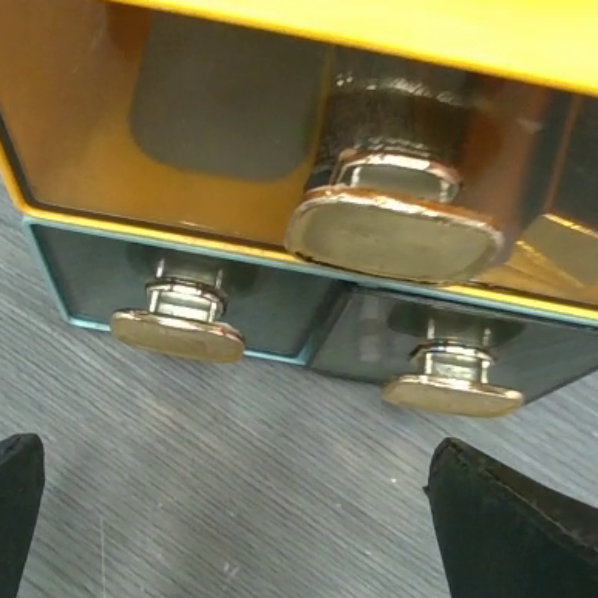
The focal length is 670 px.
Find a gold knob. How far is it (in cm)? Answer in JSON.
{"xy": [450, 390], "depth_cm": 18.5}
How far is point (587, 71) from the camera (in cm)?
9.7
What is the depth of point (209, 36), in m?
0.101
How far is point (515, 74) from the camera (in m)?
0.097
